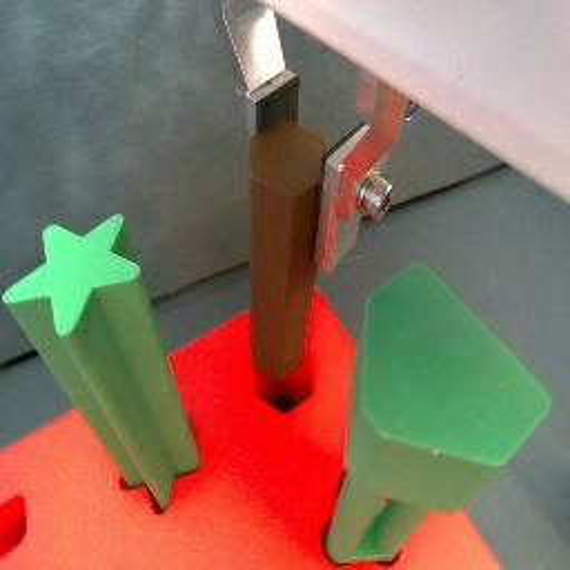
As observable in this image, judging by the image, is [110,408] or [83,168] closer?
[110,408]

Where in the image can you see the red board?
(223, 384)

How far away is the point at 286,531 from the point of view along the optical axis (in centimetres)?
15.5

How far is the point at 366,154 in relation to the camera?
0.114 metres

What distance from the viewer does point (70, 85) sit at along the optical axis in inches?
9.89

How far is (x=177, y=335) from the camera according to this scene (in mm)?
270

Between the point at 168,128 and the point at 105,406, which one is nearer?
the point at 105,406

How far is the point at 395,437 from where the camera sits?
0.239ft

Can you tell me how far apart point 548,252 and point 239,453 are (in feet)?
1.046

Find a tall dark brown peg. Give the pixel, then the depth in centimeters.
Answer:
(279,268), 13.8 centimeters

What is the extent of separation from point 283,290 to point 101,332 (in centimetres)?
7.0

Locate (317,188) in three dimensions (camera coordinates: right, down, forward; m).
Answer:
(0.014, -0.026, 0.123)

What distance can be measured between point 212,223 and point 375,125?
0.646ft

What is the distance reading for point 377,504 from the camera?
106mm

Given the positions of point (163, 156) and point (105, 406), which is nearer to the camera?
point (105, 406)

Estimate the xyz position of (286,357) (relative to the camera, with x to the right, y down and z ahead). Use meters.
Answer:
(0.004, 0.026, 0.172)

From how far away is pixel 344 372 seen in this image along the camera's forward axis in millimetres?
196

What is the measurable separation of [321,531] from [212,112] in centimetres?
24.0

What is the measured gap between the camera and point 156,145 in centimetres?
27.2
